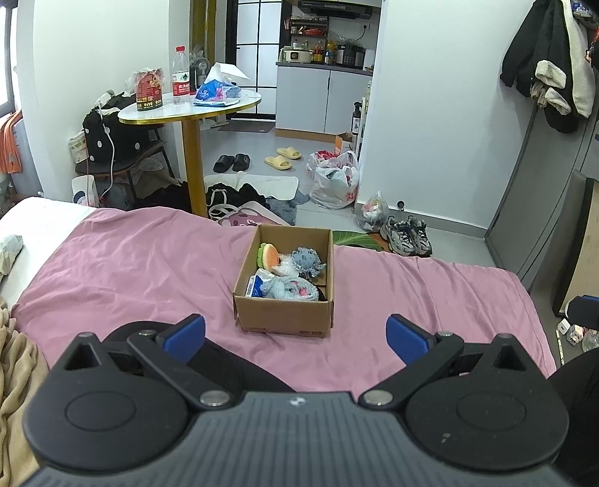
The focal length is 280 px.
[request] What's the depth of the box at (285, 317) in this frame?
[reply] 43.8 cm
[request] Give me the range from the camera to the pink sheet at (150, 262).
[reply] 59.4 cm
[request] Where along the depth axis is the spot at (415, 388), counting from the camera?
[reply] 6.2 cm
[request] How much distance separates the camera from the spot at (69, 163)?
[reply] 112.1 cm
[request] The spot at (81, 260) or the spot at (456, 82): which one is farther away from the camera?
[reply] The spot at (456, 82)
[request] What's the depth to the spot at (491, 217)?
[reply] 147.9 cm
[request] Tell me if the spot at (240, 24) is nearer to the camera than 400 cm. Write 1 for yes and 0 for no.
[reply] 1
